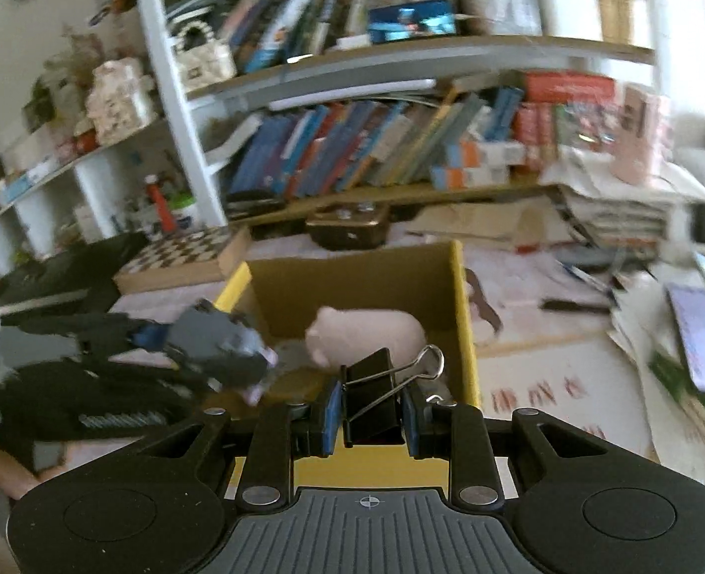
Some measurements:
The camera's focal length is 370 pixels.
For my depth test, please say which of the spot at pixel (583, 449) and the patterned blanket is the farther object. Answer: No patterned blanket in view
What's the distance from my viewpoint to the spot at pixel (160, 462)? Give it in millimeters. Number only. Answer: 61
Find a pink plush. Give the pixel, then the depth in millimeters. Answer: (365, 334), 310 millimetres
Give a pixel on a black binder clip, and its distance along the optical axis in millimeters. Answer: (373, 401), 123 millimetres
